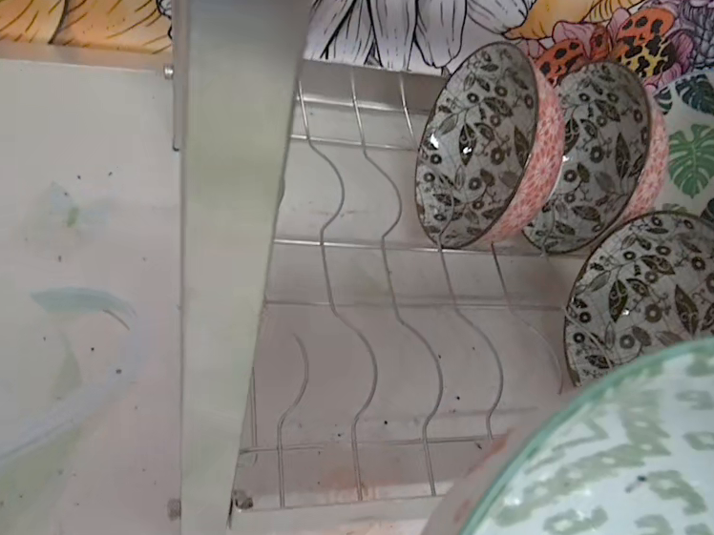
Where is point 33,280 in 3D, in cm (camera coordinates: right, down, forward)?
(-18.3, 1.0, 38.1)

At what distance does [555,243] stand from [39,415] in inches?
12.91

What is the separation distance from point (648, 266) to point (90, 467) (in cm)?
33.7

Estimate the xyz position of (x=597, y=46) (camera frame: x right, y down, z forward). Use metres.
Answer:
(0.229, -0.191, 0.623)

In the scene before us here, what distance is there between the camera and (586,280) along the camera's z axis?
0.399 meters

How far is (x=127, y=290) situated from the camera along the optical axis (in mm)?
391

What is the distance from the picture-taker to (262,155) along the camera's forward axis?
0.422 ft

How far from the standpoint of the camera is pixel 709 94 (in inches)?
17.50

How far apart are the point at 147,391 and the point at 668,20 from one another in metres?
0.557

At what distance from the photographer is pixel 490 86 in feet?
1.416

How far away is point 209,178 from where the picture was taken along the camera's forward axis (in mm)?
131

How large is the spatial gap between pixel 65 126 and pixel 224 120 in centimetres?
37.9

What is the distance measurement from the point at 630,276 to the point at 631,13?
309mm

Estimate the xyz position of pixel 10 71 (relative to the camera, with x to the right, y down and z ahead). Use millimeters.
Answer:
(-235, -121, 474)

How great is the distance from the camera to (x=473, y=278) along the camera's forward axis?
0.400m

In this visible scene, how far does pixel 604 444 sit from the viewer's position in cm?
12.6

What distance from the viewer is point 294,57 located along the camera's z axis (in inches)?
4.47
